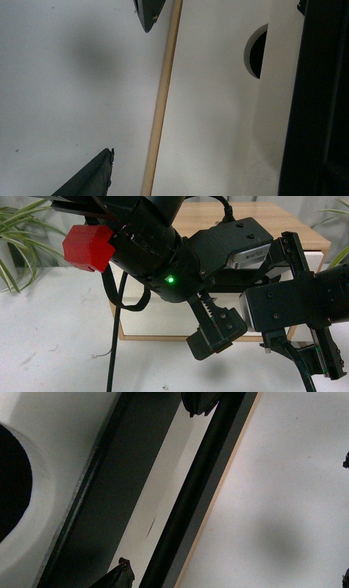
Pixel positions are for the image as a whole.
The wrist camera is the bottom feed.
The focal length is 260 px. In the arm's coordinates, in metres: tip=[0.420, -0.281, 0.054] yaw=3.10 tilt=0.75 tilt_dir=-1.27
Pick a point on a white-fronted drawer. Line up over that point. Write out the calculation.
White-fronted drawer: pixel (59, 415)
Where the gripper would land: (262, 560)
Offset right in the picture ≈ -0.039 m
Offset up in the picture ≈ 0.040 m
Picture right, in the arm's axes = (cos(yaw), sin(yaw)) = (cos(3.10), sin(3.10)) = (-0.999, 0.042)
Picture up, in the arm's axes = (-sin(yaw), cos(yaw)) = (-0.042, -0.999)
Move = offset right · picture right + offset up · picture up = -0.039 · (-0.999, 0.042) + 0.040 · (-0.042, -0.999) = (0.037, -0.042) m
Goal = tip + move = (0.420, -0.281) + (0.037, -0.042) = (0.457, -0.323) m
Distance to move = √(0.037² + (-0.042)²) = 0.056 m
Already lined up (within 0.02 m)? 0.056 ≥ 0.02, so no
